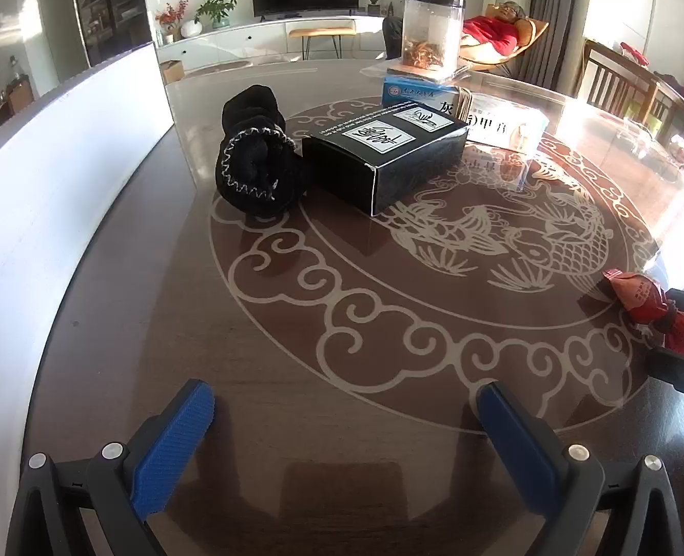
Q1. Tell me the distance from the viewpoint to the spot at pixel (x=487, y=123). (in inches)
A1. 8.3 in

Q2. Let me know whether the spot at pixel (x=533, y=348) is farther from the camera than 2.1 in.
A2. yes

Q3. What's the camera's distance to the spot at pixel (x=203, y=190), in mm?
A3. 193 mm

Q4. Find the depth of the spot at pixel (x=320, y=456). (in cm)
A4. 9.8 cm

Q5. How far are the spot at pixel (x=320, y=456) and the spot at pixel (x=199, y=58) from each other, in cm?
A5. 301.4 cm

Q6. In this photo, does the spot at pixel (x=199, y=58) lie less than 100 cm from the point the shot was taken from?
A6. no

